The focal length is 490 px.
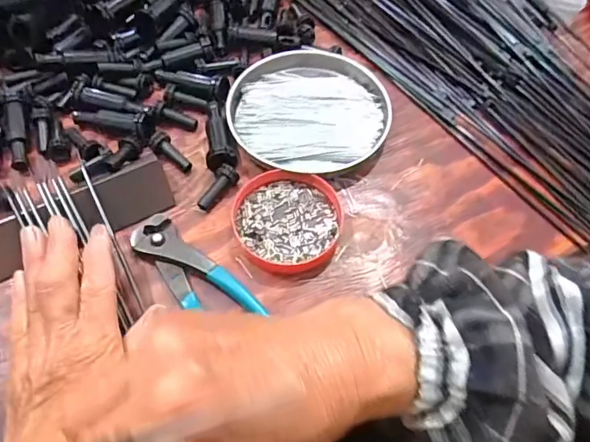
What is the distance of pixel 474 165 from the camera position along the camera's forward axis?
0.41m

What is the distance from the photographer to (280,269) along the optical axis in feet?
1.14

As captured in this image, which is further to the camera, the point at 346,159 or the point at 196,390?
the point at 346,159

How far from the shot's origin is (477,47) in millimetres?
450

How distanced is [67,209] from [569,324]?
30.9 centimetres

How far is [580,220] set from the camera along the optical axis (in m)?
0.38

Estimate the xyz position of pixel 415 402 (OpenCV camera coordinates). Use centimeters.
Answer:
(4.9, 7.4, 20.0)

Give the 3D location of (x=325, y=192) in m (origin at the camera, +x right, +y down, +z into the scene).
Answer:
(0.023, -0.022, 0.373)

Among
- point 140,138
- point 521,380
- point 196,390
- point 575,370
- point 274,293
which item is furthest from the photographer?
point 140,138

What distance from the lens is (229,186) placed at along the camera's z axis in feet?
1.25

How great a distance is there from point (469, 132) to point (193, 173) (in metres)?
0.23

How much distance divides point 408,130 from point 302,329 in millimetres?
265

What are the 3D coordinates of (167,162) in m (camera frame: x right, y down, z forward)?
(-0.104, -0.047, 0.396)

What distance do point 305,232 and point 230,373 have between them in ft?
0.66

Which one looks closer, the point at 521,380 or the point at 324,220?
the point at 521,380

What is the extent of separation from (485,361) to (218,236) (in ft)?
0.73

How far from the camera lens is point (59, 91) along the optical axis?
417mm

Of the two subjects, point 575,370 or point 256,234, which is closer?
point 575,370

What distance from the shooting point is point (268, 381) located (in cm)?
17.4

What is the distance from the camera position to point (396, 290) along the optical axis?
22.6cm

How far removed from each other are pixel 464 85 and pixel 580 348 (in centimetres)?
29.2

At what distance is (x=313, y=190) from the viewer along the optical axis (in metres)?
0.38

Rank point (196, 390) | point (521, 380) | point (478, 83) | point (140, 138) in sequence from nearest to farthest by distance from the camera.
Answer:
point (196, 390) → point (521, 380) → point (140, 138) → point (478, 83)
